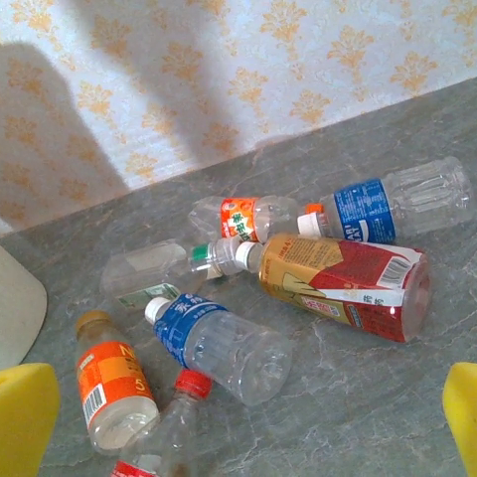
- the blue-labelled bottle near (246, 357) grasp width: 5 centimetres
